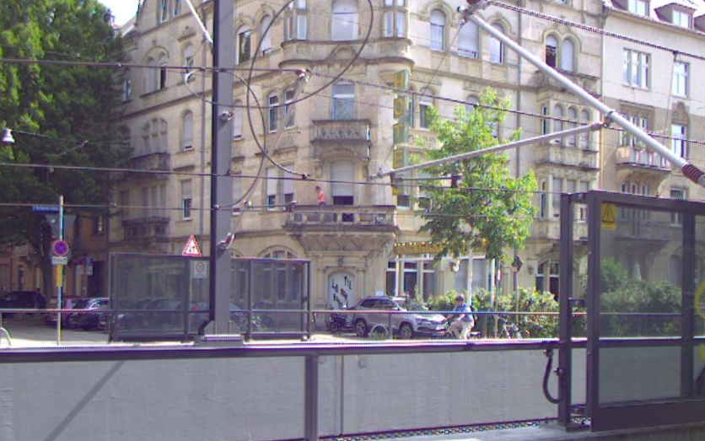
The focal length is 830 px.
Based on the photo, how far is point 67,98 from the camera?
136ft

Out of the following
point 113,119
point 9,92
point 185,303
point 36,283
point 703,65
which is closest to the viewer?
point 703,65

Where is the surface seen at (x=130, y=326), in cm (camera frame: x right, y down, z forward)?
(-303, 139, 1110)

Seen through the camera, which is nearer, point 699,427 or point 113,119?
point 699,427

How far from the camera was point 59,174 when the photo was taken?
4089 cm

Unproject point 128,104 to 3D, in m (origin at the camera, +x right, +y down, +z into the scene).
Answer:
(-12.82, -6.34, 47.46)

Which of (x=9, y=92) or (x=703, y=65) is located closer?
(x=703, y=65)

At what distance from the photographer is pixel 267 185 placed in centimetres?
3853

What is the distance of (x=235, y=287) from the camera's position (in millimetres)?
12138

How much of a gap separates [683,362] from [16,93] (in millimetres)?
40945

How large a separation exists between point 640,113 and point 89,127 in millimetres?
29423

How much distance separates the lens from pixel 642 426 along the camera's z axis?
4.51 meters

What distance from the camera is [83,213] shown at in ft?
168

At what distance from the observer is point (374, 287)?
118 ft

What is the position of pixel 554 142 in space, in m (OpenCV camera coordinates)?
(9.73, -3.57, 41.18)

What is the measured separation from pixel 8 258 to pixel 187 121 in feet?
77.9

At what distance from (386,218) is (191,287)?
2380 centimetres

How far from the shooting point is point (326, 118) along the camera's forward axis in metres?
35.9

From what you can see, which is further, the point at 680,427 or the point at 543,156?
the point at 543,156

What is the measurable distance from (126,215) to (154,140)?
4746mm

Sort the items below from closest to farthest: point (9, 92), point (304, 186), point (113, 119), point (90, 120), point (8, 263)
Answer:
point (304, 186)
point (9, 92)
point (90, 120)
point (113, 119)
point (8, 263)

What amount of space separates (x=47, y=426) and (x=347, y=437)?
4.63 meters

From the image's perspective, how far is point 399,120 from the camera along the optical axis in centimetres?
3541
